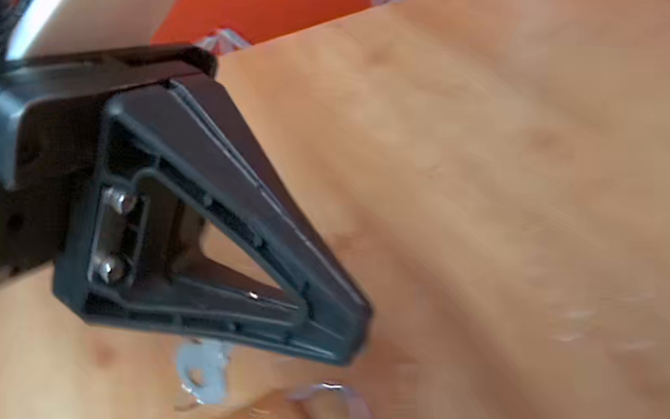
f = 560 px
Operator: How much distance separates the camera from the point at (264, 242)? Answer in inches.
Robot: about 5.4 in
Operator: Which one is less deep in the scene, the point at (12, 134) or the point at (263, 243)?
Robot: the point at (12, 134)
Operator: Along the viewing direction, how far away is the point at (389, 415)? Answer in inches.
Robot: about 12.0 in
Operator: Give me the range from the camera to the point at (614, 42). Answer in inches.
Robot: about 22.8 in
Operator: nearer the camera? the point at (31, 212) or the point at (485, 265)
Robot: the point at (31, 212)
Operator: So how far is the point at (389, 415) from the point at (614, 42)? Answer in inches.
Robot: about 16.5 in
